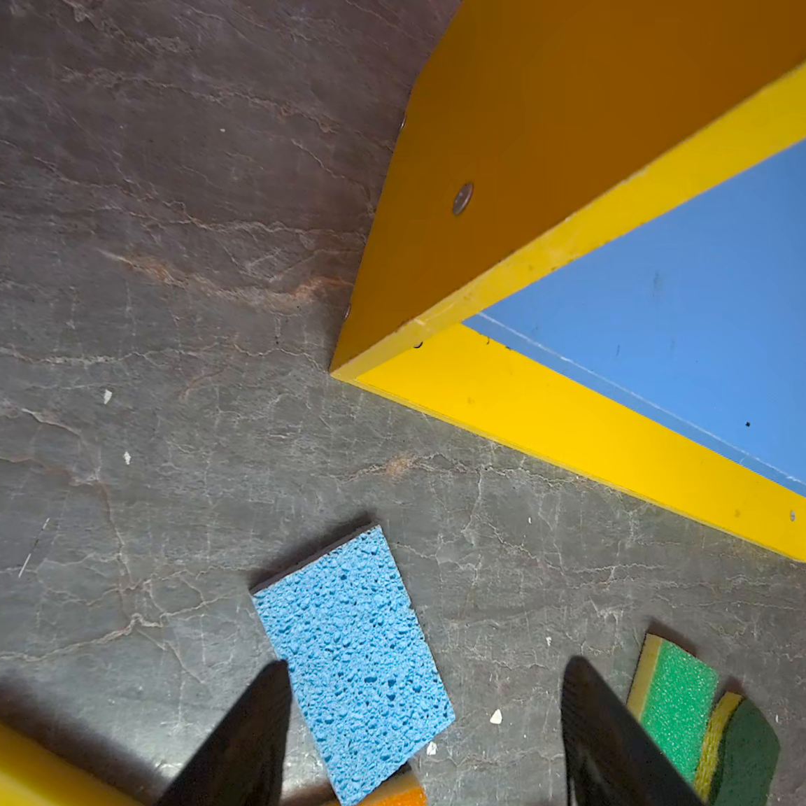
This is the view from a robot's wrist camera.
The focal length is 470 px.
Q1. If the camera swivels sideways, in which direction, right or left, is the blue board at pixel 774,319 lost before it is ever centred?
A1. Left.

Q2. Suppose a hand presses on the camera-view left side of the light blue sponge and shoves it sideways; will the light blue sponge go toward the gripper or away from the gripper?
A2. Toward the gripper.

Q3. Would a gripper entering from the left border of the photo reach the blue board at pixel 774,319 sooner than one entering from the right border?
A3. No.

Q4. To extend this photo's scene beyond the gripper, continuing away from the light blue sponge, should I add canvas on the right or left edge?
A4. Right.

